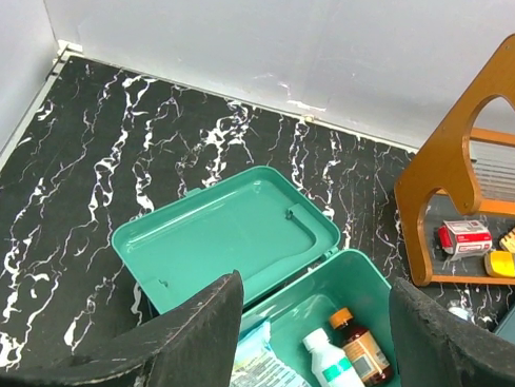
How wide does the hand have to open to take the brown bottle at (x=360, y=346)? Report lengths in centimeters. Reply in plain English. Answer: The estimated width of the brown bottle at (x=360, y=346) is 3.7cm.
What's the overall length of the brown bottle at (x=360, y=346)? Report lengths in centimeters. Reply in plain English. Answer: A ruler laid along the brown bottle at (x=360, y=346) would read about 10.0cm.
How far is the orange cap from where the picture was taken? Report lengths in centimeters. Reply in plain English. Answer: Looking through the camera, the orange cap is about 52.2cm away.
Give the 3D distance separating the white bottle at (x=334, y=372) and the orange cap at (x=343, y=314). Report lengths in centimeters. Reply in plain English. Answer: The direct distance between the white bottle at (x=334, y=372) and the orange cap at (x=343, y=314) works out to 7.6cm.
